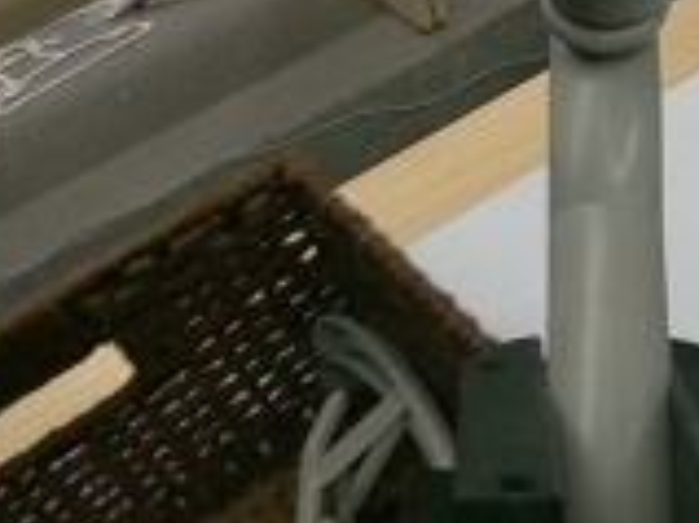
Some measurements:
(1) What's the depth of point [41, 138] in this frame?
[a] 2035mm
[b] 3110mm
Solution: a
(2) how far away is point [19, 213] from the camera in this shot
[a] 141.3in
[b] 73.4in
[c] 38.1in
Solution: b
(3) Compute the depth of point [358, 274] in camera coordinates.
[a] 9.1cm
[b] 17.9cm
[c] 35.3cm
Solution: c
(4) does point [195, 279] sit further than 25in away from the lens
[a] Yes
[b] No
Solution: b
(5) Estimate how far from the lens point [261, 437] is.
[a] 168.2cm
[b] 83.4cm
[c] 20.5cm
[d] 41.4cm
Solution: d
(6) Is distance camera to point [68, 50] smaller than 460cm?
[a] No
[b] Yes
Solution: b
